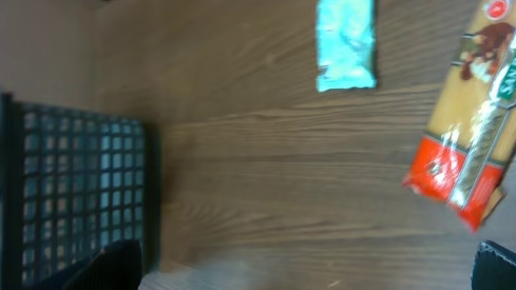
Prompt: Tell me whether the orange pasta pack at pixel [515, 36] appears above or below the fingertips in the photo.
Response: above

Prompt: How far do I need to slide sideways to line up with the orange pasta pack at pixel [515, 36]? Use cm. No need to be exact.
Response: 19 right

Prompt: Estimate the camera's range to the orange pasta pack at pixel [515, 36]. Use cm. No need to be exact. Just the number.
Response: 30

